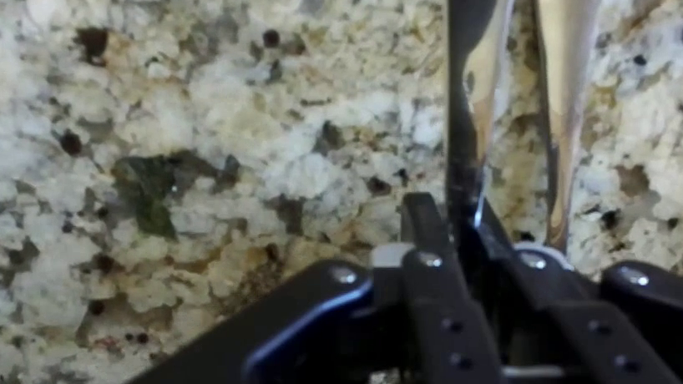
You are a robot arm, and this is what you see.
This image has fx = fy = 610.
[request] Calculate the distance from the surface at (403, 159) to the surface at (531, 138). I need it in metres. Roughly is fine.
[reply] The distance is about 0.04 metres.
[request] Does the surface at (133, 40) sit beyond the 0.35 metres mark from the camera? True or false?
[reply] False.
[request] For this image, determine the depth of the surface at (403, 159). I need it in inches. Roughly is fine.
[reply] Maybe 7 inches.
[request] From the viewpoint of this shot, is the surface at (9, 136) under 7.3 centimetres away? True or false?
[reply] False.
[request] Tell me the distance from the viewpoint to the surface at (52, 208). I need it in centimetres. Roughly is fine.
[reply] Roughly 17 centimetres.
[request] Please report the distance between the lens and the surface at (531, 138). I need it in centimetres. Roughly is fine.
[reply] The camera is 18 centimetres from the surface at (531, 138).
